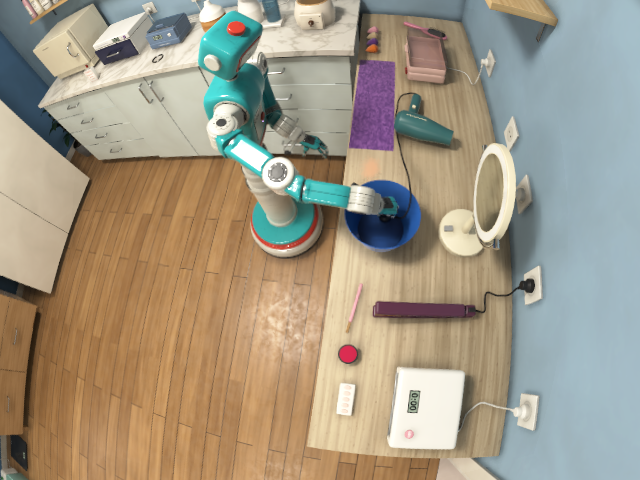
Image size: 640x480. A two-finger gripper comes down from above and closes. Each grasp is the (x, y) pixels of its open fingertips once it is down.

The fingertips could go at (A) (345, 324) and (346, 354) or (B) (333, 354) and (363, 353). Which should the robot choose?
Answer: B

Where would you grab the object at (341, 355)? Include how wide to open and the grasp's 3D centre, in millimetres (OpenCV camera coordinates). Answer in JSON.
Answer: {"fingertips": [[335, 354], [361, 354]], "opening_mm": 69, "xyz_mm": [74, 298, 784]}

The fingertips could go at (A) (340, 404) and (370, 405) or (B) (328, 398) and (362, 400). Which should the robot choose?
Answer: B

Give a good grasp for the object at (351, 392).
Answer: [[333, 397], [358, 400]]

